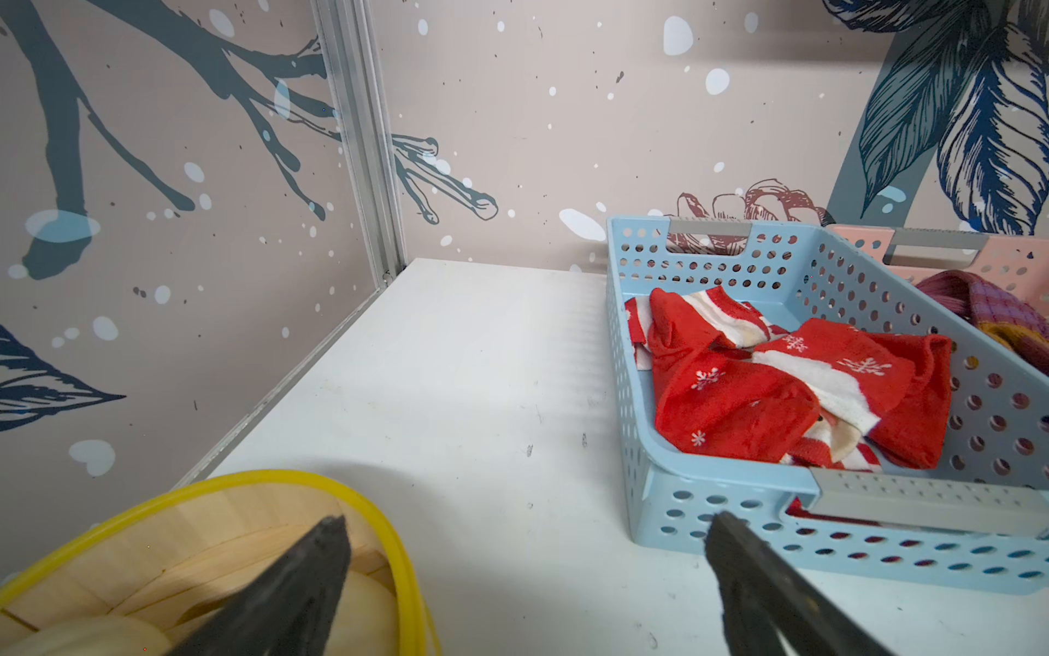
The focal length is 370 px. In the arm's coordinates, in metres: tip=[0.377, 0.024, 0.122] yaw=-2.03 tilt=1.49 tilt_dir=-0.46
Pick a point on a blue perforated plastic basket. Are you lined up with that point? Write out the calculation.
Blue perforated plastic basket: at (799, 271)
Spot straight below the gripper: below the image
Error right in the image: about 0.286 m
Error up in the image: about 0.290 m
Image right, in the arm's axes = (cos(yaw), sin(yaw)) = (cos(-2.03), sin(-2.03)) = (-0.443, -0.896)
Image up, in the arm's axes = (-sin(yaw), cos(yaw)) = (0.896, -0.443)
Move = error right * image right + error up * image up = 0.286 * (-0.443, -0.896) + 0.290 * (0.896, -0.443) = (0.133, -0.385) m
New position = tip + move = (0.377, 0.024) + (0.133, -0.385) = (0.510, -0.361) m
Distance to move = sqrt(0.133^2 + (-0.385)^2) = 0.407 m
Lined up (within 0.02 m)? 0.407 >= 0.02, so no
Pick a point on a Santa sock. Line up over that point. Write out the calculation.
Santa sock: at (858, 379)
Spot straight below the gripper: below the image
Error right in the image: about 0.206 m
Error up in the image: about 0.118 m
Image right, in the arm's axes = (cos(yaw), sin(yaw)) = (cos(-2.03), sin(-2.03)) = (-0.443, -0.896)
Image up, in the arm's axes = (-sin(yaw), cos(yaw)) = (0.896, -0.443)
Move = error right * image right + error up * image up = 0.206 * (-0.443, -0.896) + 0.118 * (0.896, -0.443) = (0.014, -0.237) m
New position = tip + move = (0.377, 0.024) + (0.014, -0.237) = (0.391, -0.213) m
Distance to move = sqrt(0.014^2 + (-0.237)^2) = 0.237 m
Lined up before moving (within 0.02 m)? 0.237 >= 0.02, so no
